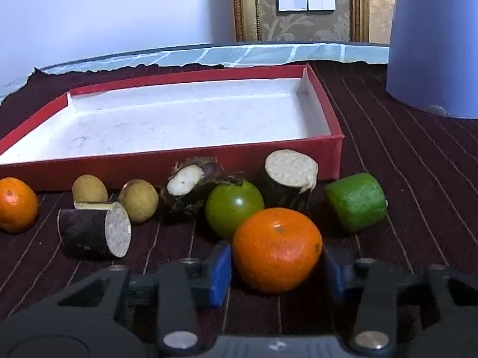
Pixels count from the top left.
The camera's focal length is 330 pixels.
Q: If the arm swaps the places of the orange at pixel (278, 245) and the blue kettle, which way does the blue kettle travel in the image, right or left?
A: left
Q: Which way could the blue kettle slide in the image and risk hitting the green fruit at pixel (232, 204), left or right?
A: left
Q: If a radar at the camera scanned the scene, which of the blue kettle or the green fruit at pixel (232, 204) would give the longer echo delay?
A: the blue kettle
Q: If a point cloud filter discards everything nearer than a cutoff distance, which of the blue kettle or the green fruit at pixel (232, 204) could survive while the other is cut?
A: the blue kettle
